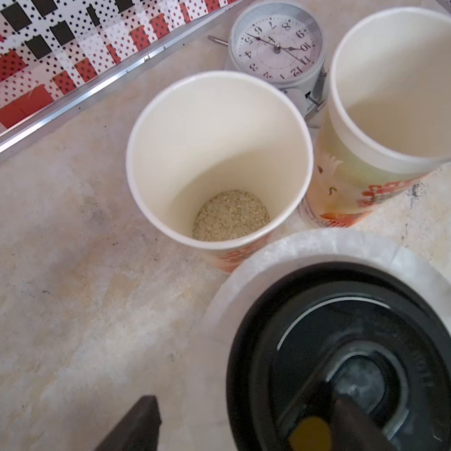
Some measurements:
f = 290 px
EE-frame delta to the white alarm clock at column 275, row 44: Right: 35 millimetres, then up: 131 millimetres, then forward: 301 millimetres
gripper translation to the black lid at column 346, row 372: Right: 36 millimetres, then up: 8 millimetres, then forward: 7 millimetres
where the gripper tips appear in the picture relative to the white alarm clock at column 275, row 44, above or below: Below
